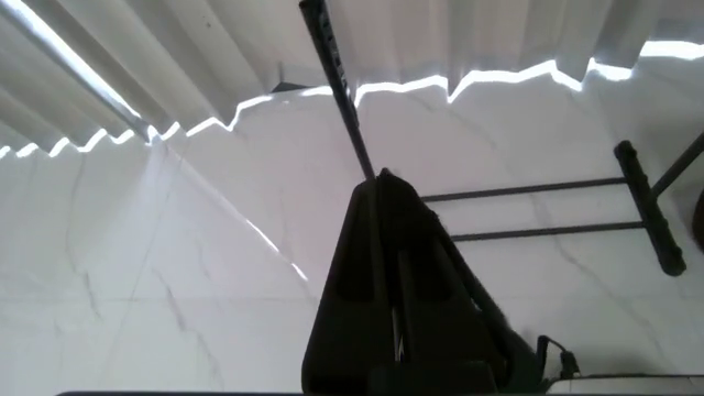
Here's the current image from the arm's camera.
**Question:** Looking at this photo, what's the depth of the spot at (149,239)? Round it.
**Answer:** 131 cm

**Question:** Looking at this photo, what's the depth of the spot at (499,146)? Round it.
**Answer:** 118 cm

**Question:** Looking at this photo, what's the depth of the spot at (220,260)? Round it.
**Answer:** 119 cm

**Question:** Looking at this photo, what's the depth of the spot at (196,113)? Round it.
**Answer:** 150 cm

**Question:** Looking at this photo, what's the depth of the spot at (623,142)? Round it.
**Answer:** 106 cm

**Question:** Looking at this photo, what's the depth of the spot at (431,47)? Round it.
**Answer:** 127 cm

